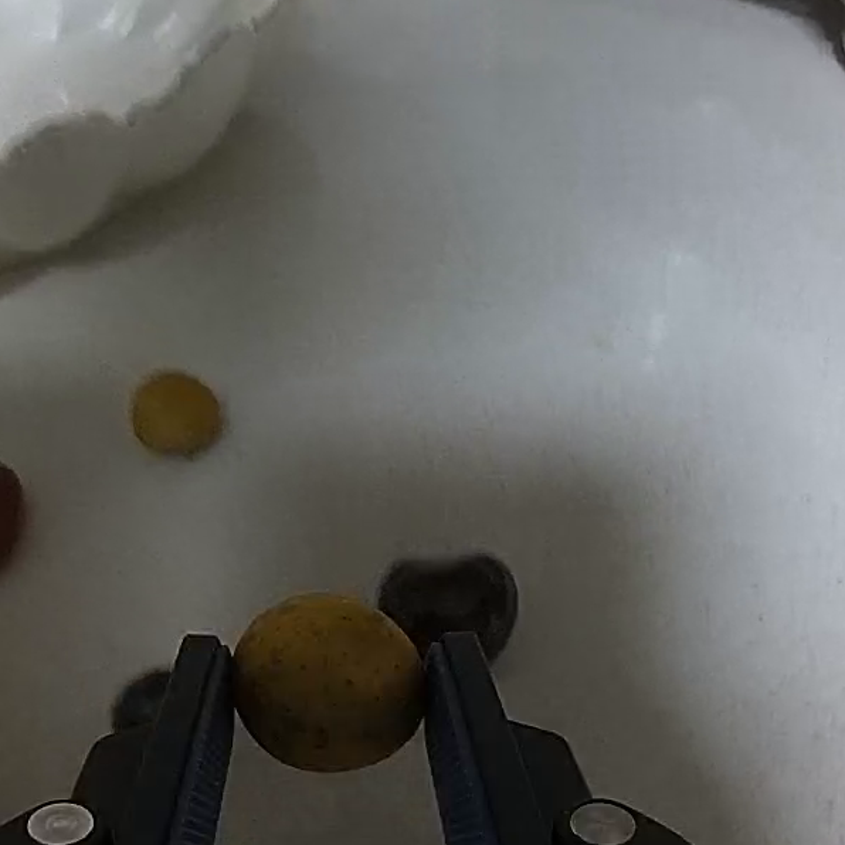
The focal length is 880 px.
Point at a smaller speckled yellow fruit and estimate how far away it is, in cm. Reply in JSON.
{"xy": [326, 674], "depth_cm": 11.2}
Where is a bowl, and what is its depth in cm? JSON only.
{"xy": [74, 60], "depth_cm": 38.3}
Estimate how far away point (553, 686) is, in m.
0.181
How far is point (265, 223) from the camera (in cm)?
29.4
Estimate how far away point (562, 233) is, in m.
0.279
